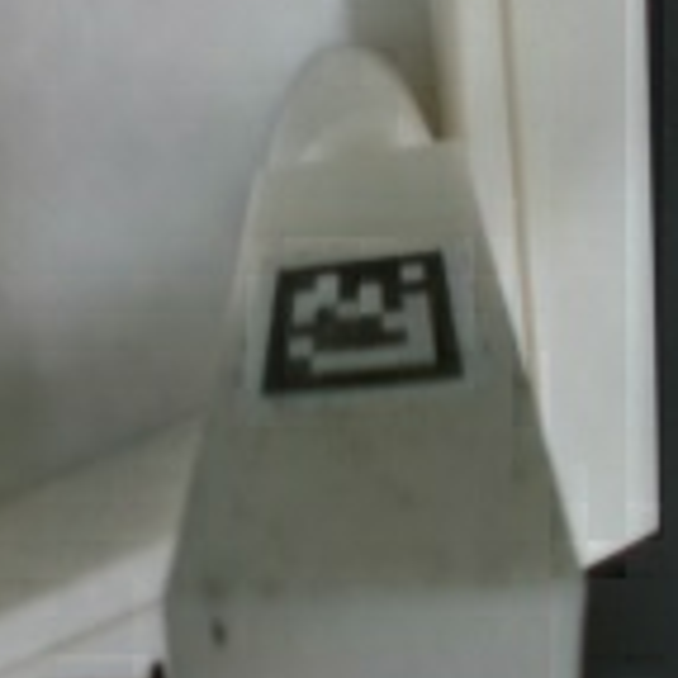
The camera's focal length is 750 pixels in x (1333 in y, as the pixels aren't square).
**Question:** How much greater is the camera distance to the spot at (73, 566) than to the spot at (467, 2)? Reply in plain English.
**Answer:** My estimate is 2.3 centimeters.

**Question:** Depth estimate for the spot at (144, 78), please. Reply in plain English.
**Answer:** I'd estimate 14.2 centimeters.

**Question:** From this vantage point, how far off is the spot at (82, 120)? Reply in plain English.
**Answer:** Roughly 14.3 centimeters.

**Question:** Between the spot at (82, 120) and the spot at (376, 21), how far is it? Reply in plain English.
**Answer:** 5.8 centimeters or so.

**Question:** Measure how far the spot at (467, 2) and the spot at (144, 78) are from each other. Reply in plain English.
**Answer:** That's roughly 6.2 centimeters.

**Question:** Checking: how far is the spot at (135, 651) from the spot at (139, 324)? Reply in plain English.
**Answer:** It's about 3.8 centimeters.

**Question:** Distance of the spot at (135, 651) from camera < 8 centimeters? (Y/N)
**Answer:** N.

**Question:** What distance is the spot at (139, 324) from the camera at? Reply in plain English.
**Answer:** Estimated at 15.4 centimeters.

